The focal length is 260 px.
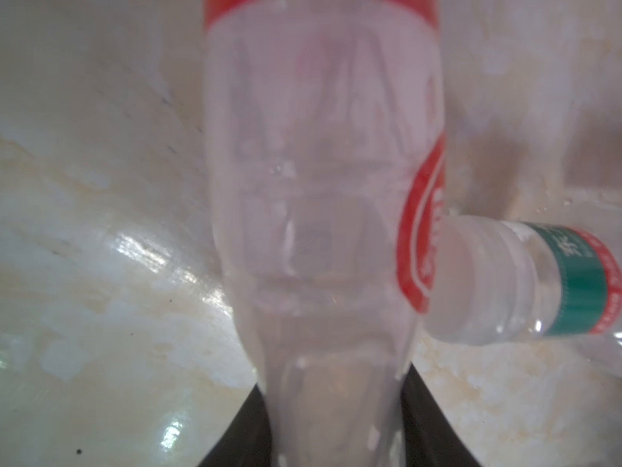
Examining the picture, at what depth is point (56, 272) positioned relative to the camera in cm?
9.3

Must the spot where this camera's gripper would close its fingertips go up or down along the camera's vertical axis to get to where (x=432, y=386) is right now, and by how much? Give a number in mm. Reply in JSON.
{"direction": "down", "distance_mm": 37}

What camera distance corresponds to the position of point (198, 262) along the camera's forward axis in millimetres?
99

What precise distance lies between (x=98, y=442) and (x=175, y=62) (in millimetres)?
142

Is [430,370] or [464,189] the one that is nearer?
[464,189]

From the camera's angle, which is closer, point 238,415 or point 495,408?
point 238,415

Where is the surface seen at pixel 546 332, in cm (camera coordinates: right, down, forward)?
(7.2, 2.8, 7.4)

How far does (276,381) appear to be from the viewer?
0.073m

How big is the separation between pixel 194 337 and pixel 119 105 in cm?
8.0

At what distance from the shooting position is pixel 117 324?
4.04 inches

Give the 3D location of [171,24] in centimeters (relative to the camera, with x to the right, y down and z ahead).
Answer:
(-3.8, -5.4, 7.4)

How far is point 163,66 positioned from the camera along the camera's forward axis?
77mm

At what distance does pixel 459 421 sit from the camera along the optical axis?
0.170 meters

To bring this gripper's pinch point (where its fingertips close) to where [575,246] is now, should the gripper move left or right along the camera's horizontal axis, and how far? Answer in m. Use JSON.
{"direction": "right", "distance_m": 0.074}

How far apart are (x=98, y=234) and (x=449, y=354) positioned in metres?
0.168

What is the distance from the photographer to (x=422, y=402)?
70 mm

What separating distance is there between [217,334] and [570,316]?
0.123 meters

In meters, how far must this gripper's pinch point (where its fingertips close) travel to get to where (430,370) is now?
0.081

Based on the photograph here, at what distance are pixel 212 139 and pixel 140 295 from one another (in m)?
0.059

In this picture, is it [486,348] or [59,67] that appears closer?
[59,67]

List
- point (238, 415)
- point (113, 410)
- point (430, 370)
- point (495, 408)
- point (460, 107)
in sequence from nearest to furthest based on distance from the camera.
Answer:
point (238, 415), point (460, 107), point (113, 410), point (430, 370), point (495, 408)

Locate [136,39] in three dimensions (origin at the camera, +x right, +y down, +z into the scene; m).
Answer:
(-0.047, -0.050, 0.074)

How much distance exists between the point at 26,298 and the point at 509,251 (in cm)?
15.0

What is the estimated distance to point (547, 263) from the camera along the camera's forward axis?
0.229 ft

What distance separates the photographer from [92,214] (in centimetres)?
8.8

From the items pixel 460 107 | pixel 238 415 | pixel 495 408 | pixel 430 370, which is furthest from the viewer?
pixel 495 408

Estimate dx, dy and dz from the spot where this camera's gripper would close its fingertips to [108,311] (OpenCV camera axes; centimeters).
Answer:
(-8.0, -2.2, 0.4)
